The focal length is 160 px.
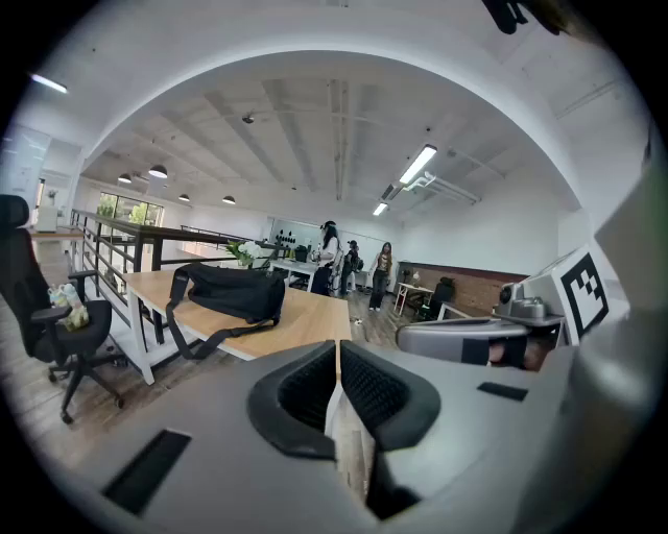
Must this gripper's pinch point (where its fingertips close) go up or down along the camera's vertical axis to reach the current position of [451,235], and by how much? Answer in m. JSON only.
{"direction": "up", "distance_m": 0.743}

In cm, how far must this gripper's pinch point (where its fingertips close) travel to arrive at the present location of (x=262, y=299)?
51.7

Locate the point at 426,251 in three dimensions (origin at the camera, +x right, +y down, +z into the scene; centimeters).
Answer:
(257.9, -37.1, 404.4)

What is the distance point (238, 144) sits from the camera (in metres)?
3.303

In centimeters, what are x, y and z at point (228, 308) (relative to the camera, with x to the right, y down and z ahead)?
(-40.5, 16.5, 52.2)

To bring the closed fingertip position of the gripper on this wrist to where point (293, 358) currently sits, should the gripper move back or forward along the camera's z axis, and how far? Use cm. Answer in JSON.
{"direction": "back", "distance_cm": 3.2}

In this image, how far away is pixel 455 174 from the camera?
2.421m

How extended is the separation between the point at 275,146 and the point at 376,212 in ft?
12.172

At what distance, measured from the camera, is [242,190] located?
5340 mm

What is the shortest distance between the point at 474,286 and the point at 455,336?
334.2 centimetres

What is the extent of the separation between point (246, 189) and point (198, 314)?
653.4 cm

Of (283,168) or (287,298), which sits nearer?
(287,298)

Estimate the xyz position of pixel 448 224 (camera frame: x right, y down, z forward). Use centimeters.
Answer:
(273.3, -97.1, 324.1)

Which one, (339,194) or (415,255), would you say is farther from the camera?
(339,194)

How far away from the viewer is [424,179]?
2.417 meters

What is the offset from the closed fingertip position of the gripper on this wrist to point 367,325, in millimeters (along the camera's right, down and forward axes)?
(602, 1060, 2617)

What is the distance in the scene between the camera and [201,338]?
39.1cm

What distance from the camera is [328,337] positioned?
57.1 cm

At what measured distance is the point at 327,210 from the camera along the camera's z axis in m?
5.660

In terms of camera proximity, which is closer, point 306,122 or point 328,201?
point 306,122

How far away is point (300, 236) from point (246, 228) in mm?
2083

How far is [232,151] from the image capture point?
3619 mm

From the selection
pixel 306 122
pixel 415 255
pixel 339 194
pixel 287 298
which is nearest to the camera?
pixel 287 298

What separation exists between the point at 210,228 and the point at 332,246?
18.582ft

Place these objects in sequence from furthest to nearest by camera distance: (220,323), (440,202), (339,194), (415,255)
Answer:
(339,194) → (415,255) → (440,202) → (220,323)

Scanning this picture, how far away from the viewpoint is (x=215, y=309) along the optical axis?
20.28 inches

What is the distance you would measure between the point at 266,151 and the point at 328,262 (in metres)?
3.985
